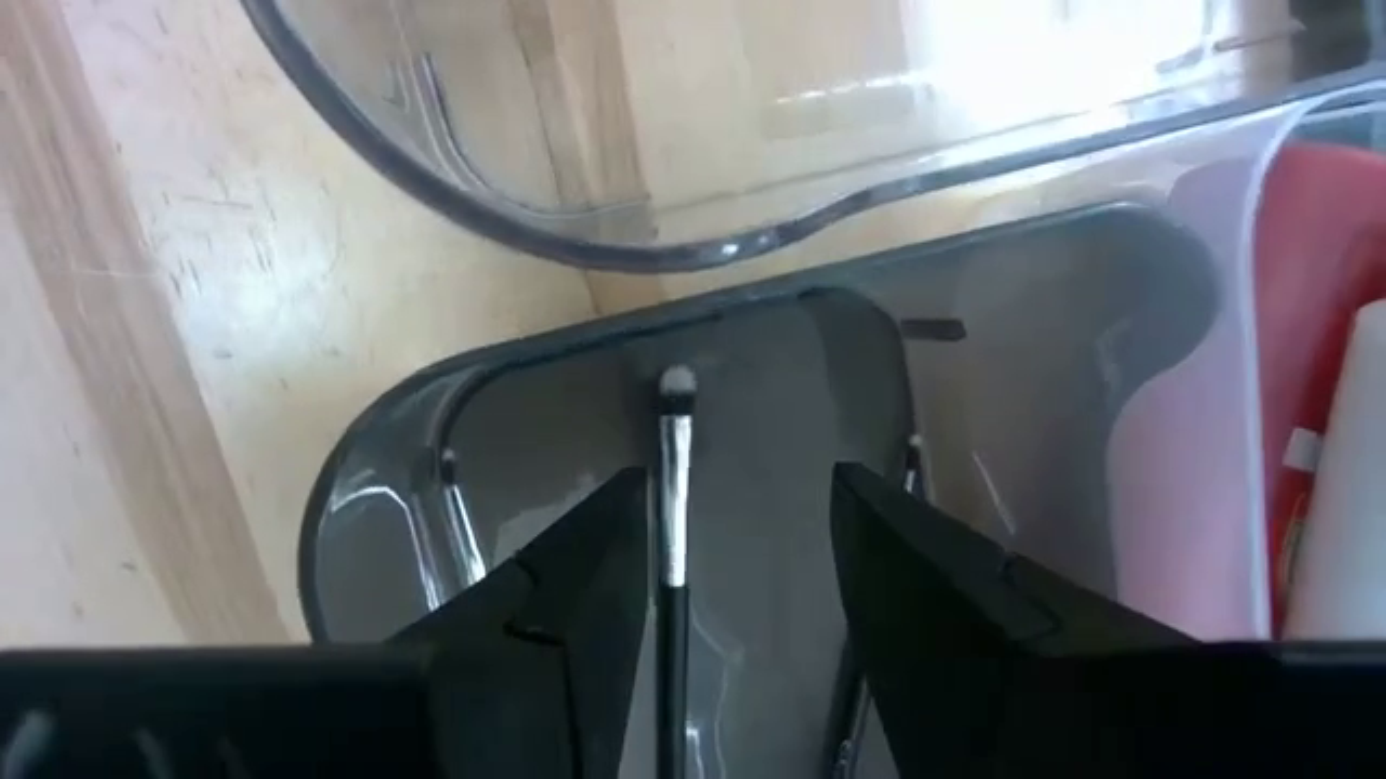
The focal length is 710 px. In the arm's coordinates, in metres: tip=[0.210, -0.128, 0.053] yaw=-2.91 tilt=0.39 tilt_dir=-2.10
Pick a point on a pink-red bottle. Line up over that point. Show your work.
Pink-red bottle: pixel (1317, 282)
Spot straight below the gripper: (659, 439)
Error right in the picture ≈ 0.141 m
Error up in the picture ≈ 0.038 m
Picture right, in the arm's axes = (cos(yaw), sin(yaw)) = (cos(-2.91), sin(-2.91)) = (-0.973, -0.230)
Picture up, in the arm's axes = (-sin(yaw), cos(yaw)) = (0.230, -0.973)
Move = error right * picture right + error up * picture up = 0.141 * (-0.973, -0.230) + 0.038 * (0.230, -0.973) = (-0.128, -0.069) m
New position = tip + move = (0.210, -0.128) + (-0.128, -0.069) = (0.082, -0.197) m
Length of the move = sqrt((-0.128)^2 + (-0.069)^2) = 0.145 m
Lined up before moving (within 0.02 m)? 0.145 >= 0.02, so no
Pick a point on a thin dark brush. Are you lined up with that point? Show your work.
Thin dark brush: pixel (674, 466)
Spot straight below the gripper: (659, 439)
Error right in the picture ≈ 0.003 m
Error up in the picture ≈ -0.007 m
Picture right, in the arm's axes = (cos(yaw), sin(yaw)) = (cos(-2.91), sin(-2.91)) = (-0.973, -0.230)
Picture up, in the arm's axes = (-sin(yaw), cos(yaw)) = (0.230, -0.973)
Move = error right * picture right + error up * picture up = 0.003 * (-0.973, -0.230) + (-0.007) * (0.230, -0.973) = (-0.005, 0.006) m
New position = tip + move = (0.210, -0.128) + (-0.005, 0.006) = (0.205, -0.122) m
Length of the move = sqrt((-0.005)^2 + 0.006^2) = 0.008 m
Lined up (within 0.02 m)? 0.008 < 0.02, so yes
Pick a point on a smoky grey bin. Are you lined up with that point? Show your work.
Smoky grey bin: pixel (386, 505)
Spot straight below the gripper: (659, 439)
Error right in the picture ≈ -0.062 m
Error up in the picture ≈ -0.012 m
Picture right, in the arm's axes = (cos(yaw), sin(yaw)) = (cos(-2.91), sin(-2.91)) = (-0.973, -0.230)
Picture up, in the arm's axes = (-sin(yaw), cos(yaw)) = (0.230, -0.973)
Move = error right * picture right + error up * picture up = -0.062 * (-0.973, -0.230) + (-0.012) * (0.230, -0.973) = (0.058, 0.026) m
New position = tip + move = (0.210, -0.128) + (0.058, 0.026) = (0.268, -0.102) m
Length of the move = sqrt(0.058^2 + 0.026^2) = 0.064 m
Lined up (within 0.02 m)? 0.064 >= 0.02, so no
